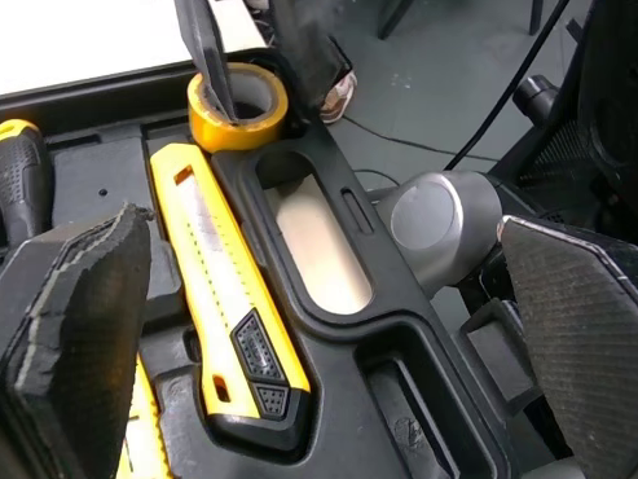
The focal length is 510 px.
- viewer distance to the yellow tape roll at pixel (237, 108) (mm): 247
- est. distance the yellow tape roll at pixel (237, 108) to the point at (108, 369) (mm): 195
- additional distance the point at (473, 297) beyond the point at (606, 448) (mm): 337
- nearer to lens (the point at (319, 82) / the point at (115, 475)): point at (115, 475)
